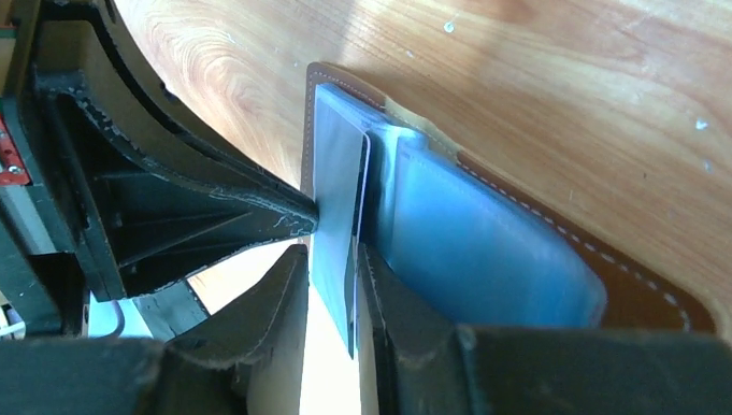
Which would the camera see as farther away: the point at <33, 71> or the point at <606, 8>? Format: JSON
=> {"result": "point at <606, 8>"}
Which would the camera see as farther away: the point at <254, 188> or the point at <212, 367>? Format: JSON
=> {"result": "point at <254, 188>"}
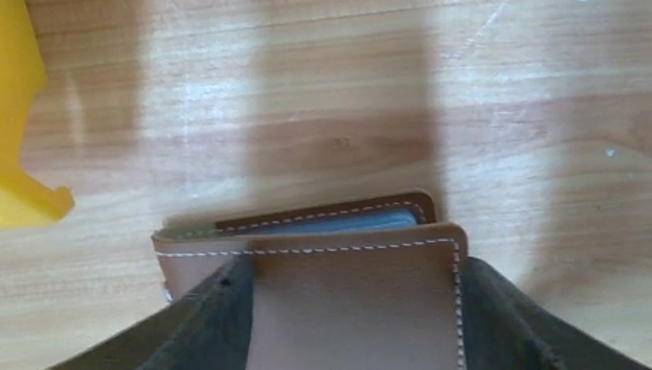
Which would the camera see as farther away: the point at <594, 167> or the point at <16, 146>? Format: JSON
=> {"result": "point at <594, 167>"}
